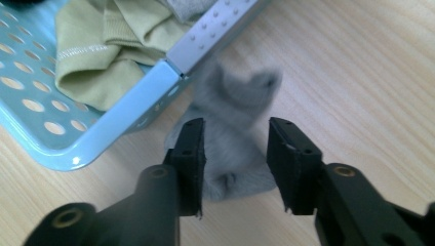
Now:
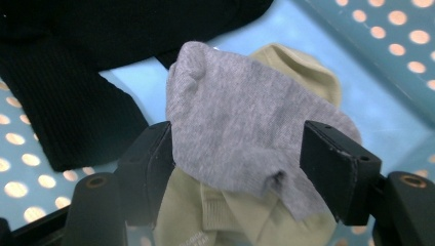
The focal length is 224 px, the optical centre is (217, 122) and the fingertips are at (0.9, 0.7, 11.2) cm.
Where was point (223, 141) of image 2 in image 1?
out of view
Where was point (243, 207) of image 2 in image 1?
[137, 17]
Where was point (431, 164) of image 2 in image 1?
out of view
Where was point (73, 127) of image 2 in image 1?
out of view
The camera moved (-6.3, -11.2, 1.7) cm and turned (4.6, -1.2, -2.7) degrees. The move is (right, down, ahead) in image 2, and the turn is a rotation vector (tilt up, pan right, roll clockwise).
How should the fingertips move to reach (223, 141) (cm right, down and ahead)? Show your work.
Match in image 1: out of view, so can't triangulate
Depth: about 13.8 cm
Right of the camera = (x - centre x) * depth / focal length = (223 - 217) * 13.8 / 224 = 0.4 cm
Down from the camera = (y - centre y) * depth / focal length = (141 - 122) * 13.8 / 224 = 1.2 cm
From the fingertips = (right, down, depth) - fingertips = (0.4, 1.2, 13.8) - (0.9, 0.7, 11.2) = (-0.5, 0.5, 2.6) cm
If I closed now, would that point be between the fingertips? no
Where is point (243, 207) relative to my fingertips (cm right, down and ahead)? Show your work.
Match in image 1: (137, 17)
Lens distortion: small
Without the rotation = (137, 17) rotated by (-4.6, 1.2, 2.7) degrees = (149, 35)
Disparity in y = 35 - 207 = -172 px
Pixels from centre = 35 - 122 = -87 px
Depth = (focal length * move down - pixels from centre * move ahead) / disparity = (224 * (-11.2) - (-87) * 1.7) / (-172) = (-2508.8 - (-147.9)) / (-172) = -2360.9 / (-172) = 13.7 cm
Right of the camera = (x - centre x) * depth / focal length = (243 - 217) * 13.7 / 224 = 1.6 cm
Down from the camera = (y - centre y) * depth / focal length = (207 - 122) * 13.7 / 224 = 5.2 cm
From the fingertips = (right, down, depth) - fingertips = (1.6, 5.2, 13.7) - (0.9, 0.7, 11.2) = (0.7, 4.5, 2.5) cm
If I closed now, would that point be between the fingertips? no
